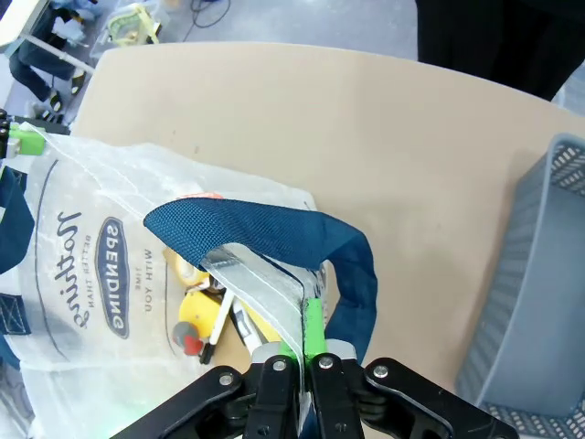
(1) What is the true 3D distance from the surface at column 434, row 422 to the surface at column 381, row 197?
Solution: 30.1 centimetres
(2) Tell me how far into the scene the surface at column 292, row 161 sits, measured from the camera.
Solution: 39.6 centimetres
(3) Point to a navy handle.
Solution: column 274, row 235
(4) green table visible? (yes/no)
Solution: no
